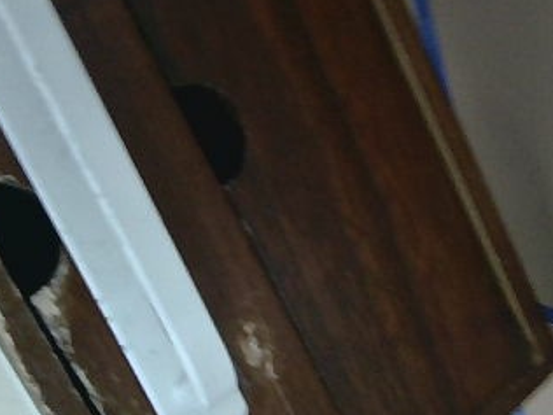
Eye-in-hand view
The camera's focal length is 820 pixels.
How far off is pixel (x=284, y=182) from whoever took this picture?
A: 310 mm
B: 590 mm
A
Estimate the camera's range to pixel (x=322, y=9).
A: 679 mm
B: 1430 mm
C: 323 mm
C
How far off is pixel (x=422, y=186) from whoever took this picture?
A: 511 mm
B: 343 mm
B
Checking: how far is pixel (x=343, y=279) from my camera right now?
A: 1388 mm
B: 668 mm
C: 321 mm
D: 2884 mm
C
